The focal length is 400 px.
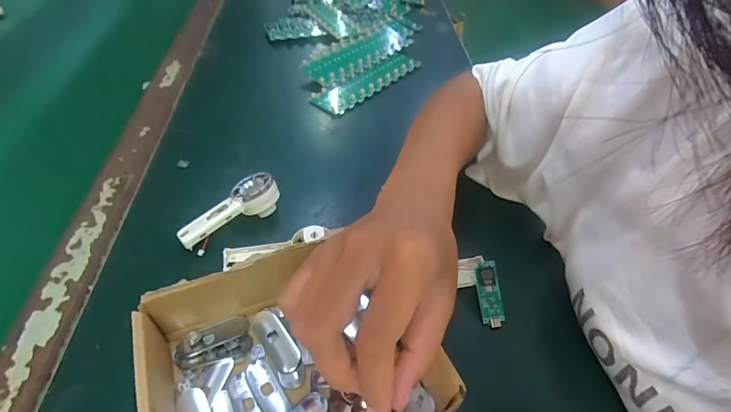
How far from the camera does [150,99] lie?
47.1cm

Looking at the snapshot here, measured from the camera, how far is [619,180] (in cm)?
27.9

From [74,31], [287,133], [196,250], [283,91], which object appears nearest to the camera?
[196,250]

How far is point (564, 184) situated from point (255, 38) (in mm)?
479

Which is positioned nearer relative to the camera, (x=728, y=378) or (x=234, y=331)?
(x=728, y=378)

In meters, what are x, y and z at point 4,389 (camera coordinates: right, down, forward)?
(-0.232, 0.118, 0.259)

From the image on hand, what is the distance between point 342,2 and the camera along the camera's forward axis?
2.253 ft

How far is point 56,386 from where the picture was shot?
0.26 m

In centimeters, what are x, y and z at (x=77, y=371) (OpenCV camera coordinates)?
(-19.4, 11.1, 27.0)

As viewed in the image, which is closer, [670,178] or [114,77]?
[670,178]

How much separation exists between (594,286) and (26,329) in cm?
40.4

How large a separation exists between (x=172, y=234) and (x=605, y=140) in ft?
1.15

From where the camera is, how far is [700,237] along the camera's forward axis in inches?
8.09

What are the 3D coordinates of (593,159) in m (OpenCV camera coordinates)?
(0.162, -0.033, 0.286)

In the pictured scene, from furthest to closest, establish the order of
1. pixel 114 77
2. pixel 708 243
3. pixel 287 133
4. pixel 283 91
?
pixel 114 77, pixel 283 91, pixel 287 133, pixel 708 243

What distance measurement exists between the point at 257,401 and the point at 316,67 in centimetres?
41.5

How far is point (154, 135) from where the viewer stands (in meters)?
0.43

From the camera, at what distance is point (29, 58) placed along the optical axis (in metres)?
0.79

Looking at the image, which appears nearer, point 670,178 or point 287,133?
point 670,178

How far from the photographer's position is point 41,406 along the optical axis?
256 millimetres

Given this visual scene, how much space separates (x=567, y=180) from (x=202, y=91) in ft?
1.35

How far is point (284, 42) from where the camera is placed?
59.6 cm

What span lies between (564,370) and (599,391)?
0.03 metres
